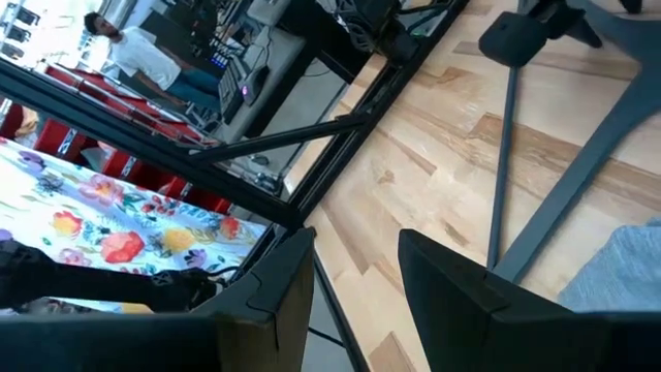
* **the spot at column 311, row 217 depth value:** 25 inches
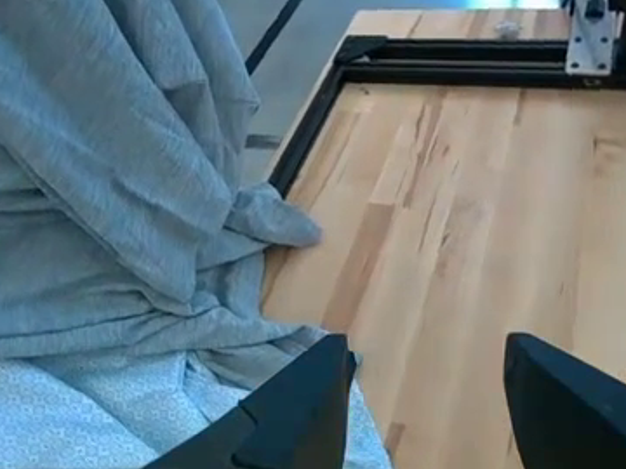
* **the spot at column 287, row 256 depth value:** 23 inches
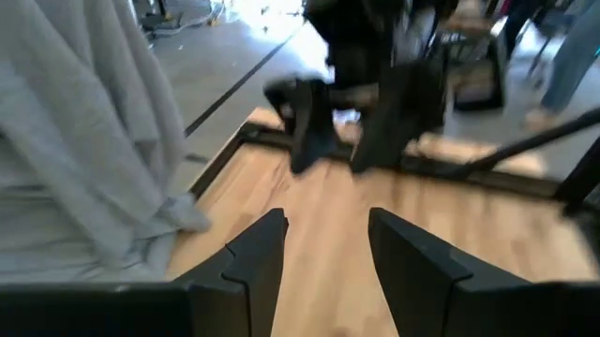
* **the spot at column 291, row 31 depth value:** 163 inches
